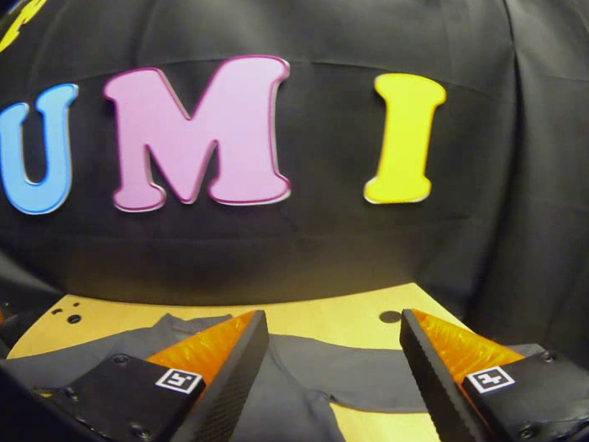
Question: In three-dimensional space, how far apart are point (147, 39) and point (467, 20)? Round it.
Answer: About 77 cm apart.

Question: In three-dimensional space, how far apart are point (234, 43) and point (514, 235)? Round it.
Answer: About 85 cm apart.

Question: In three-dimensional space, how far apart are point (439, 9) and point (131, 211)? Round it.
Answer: About 88 cm apart.

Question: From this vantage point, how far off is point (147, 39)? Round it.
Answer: The depth is 33 cm.

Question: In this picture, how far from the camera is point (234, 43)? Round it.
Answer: I'd estimate 37 cm.

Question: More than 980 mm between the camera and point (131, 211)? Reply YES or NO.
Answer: NO

